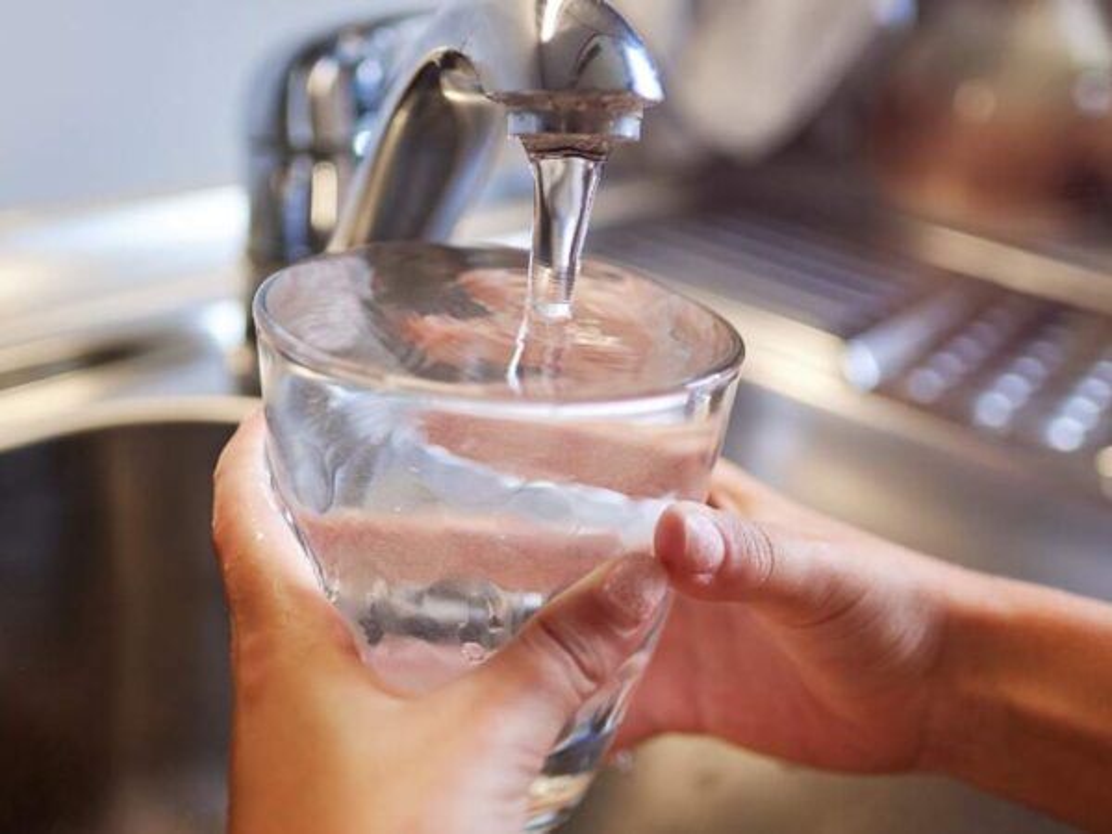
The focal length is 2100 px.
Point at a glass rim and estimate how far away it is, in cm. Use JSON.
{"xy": [482, 393], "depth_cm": 35.0}
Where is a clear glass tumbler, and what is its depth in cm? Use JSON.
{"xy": [482, 449], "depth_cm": 36.4}
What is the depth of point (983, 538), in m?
0.542
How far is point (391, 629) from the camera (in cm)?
38.1
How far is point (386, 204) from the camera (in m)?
0.449
